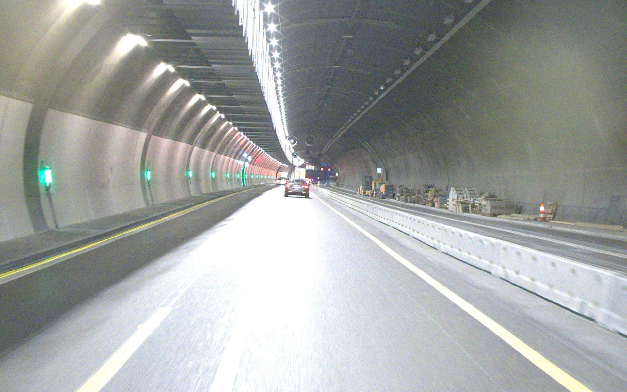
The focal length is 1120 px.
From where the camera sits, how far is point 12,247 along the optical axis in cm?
2143

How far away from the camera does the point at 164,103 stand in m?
43.5

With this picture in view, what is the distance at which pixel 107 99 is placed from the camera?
32.9 metres

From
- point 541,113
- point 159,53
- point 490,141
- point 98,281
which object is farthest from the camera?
point 490,141

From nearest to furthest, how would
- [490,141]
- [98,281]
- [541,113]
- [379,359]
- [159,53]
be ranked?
1. [379,359]
2. [98,281]
3. [159,53]
4. [541,113]
5. [490,141]

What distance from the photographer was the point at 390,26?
48.5 meters

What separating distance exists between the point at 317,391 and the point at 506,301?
6.20m

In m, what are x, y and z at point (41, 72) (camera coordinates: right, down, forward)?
(-5.90, -2.60, 24.47)

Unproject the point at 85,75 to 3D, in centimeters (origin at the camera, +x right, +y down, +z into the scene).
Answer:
(-577, -296, 2863)

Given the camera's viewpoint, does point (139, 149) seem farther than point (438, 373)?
Yes

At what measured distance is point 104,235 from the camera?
25929 millimetres

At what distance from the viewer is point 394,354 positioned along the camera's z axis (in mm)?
9499

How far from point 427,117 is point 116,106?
146 ft

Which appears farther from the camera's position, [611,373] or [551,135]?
[551,135]

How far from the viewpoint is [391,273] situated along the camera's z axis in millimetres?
17456

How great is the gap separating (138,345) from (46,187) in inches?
705

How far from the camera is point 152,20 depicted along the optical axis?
30.4m

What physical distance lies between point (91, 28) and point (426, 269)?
11.3 metres

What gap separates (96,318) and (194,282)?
3822 millimetres

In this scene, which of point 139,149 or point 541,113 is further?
point 541,113

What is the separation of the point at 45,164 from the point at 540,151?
27.9 metres

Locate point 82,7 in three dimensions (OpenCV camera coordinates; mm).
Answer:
(-4877, -3894, 23816)

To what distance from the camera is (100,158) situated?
34.2m
